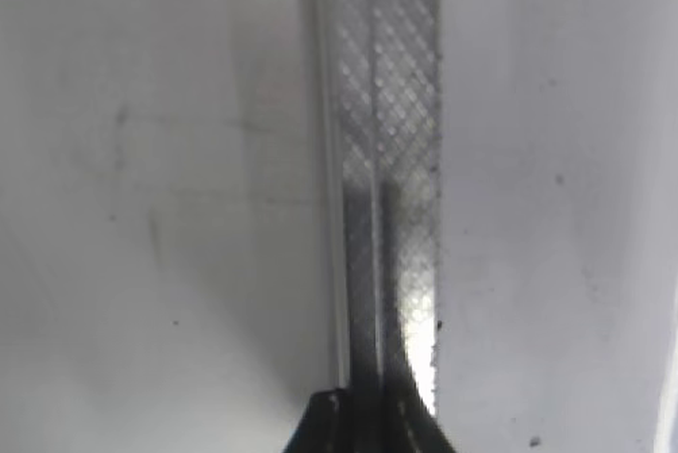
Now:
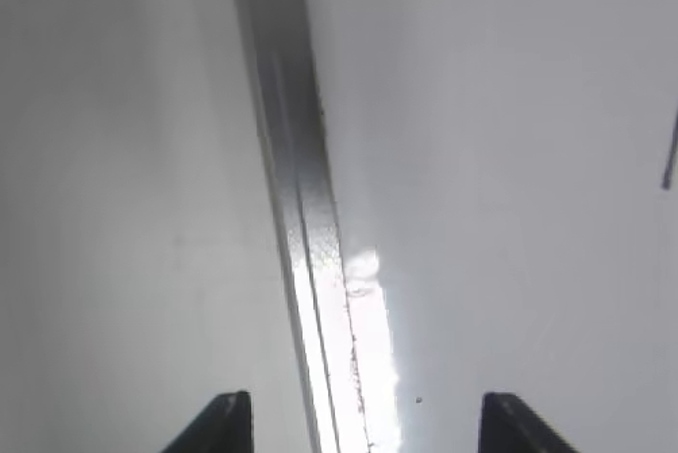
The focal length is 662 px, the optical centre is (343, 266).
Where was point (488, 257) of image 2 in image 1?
out of view
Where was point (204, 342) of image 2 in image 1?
[163, 310]
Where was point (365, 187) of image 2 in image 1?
[500, 31]
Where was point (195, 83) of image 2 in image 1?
out of view
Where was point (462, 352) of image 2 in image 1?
[621, 359]
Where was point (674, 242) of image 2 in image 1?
out of view
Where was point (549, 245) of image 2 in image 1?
out of view
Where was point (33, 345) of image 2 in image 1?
out of view
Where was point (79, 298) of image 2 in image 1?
out of view
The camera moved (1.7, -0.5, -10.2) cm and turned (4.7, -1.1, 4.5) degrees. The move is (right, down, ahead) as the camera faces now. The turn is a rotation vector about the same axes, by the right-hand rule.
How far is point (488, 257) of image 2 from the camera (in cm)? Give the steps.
In image 1: out of view, so can't triangulate
Depth by eye ≈ 22.1 cm
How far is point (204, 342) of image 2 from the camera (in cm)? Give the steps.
In image 1: (163, 310)
Lens distortion: small
Without the rotation = (163, 310) rotated by (-4.7, 1.1, -4.5) degrees = (181, 378)
Parallax in y = 378 − 342 = 36 px
Pixels from centre = 378 − 266 = 112 px
Depth = (focal length × move down − pixels from centre × move ahead) / parallax = (662 × (-0.5) − 112 × (-10.2)) / 36 = (-331 − (-1142.4)) / 36 = 811.4 / 36 = 22.5 cm
